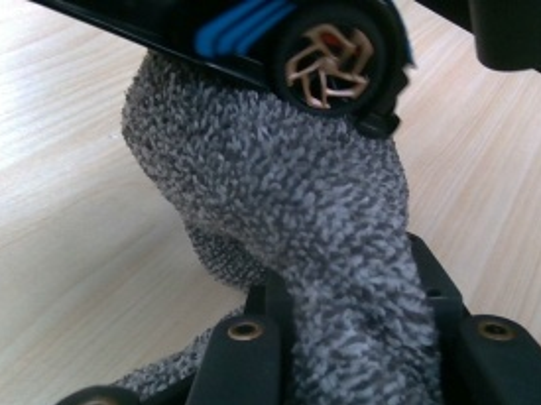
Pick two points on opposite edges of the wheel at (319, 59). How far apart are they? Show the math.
Actual span ≈ 2.2 cm
Endpoints: (272, 59), (386, 59)
Span in the image = 386 − 272 = 114 px
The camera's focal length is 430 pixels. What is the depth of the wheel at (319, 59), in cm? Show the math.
Depth = focal length × actual span ÷ span in the image = 430 × 2.2 ÷ 114 = 8.3 cm
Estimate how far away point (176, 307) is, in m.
0.15
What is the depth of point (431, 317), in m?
0.08
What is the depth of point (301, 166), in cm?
7.8
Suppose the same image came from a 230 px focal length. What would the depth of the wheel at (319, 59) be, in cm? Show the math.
Depth = focal length × actual span ÷ span in the image = 230 × 2.2 ÷ 114 = 4.4 cm
